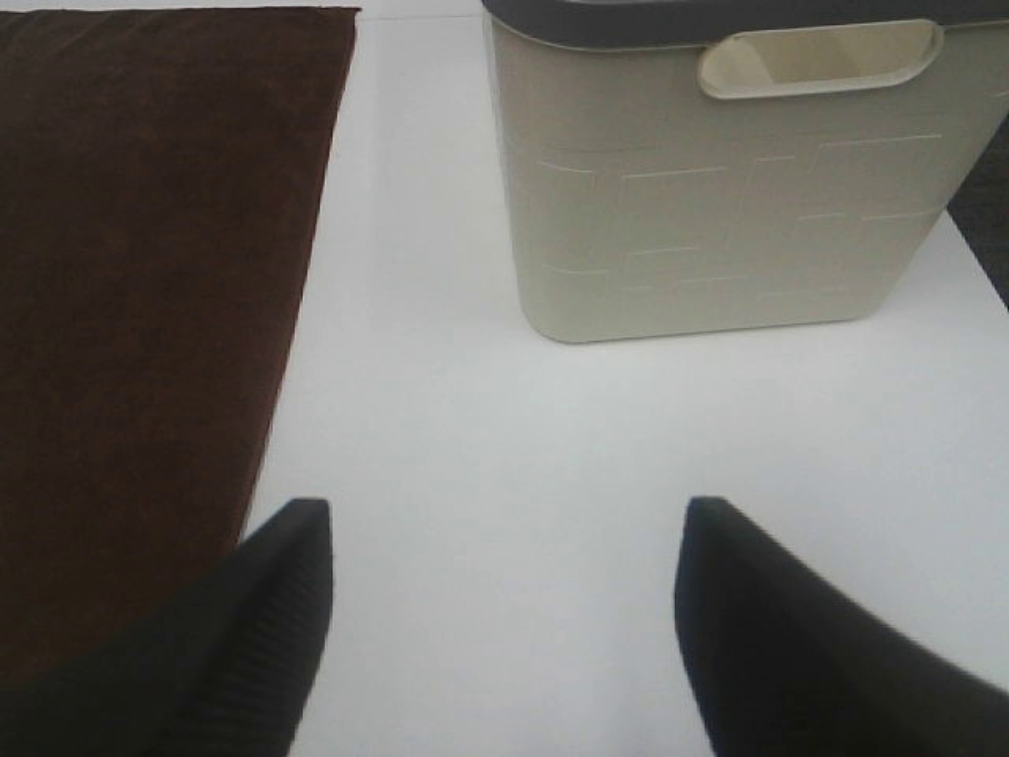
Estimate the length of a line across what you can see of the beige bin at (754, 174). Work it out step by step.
Physical span ≈ 19.9 cm
Edge pixels: (505, 171), (967, 171)
Span in pixels = 967 - 505 = 462 px
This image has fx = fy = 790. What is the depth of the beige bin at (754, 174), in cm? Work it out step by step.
Distance = focal length × physical span / span in pixels = 790 × 19.9 / 462 = 34.0 cm
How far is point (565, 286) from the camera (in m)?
0.39
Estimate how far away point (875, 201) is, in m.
0.35
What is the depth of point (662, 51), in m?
0.28
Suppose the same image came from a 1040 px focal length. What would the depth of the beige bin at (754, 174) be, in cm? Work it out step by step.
Distance = focal length × physical span / span in pixels = 1040 × 19.9 / 462 = 44.8 cm
